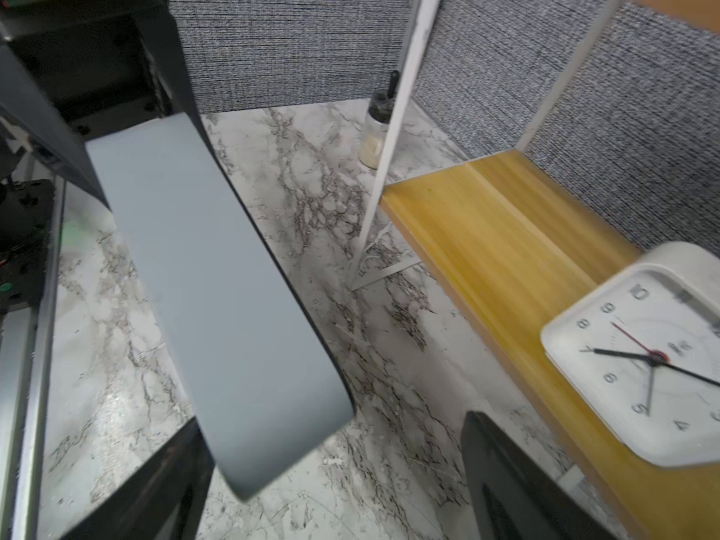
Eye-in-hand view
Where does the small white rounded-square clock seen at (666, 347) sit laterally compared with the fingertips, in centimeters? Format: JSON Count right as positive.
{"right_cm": 17.2}
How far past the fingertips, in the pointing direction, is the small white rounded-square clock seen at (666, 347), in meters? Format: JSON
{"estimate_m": 0.063}
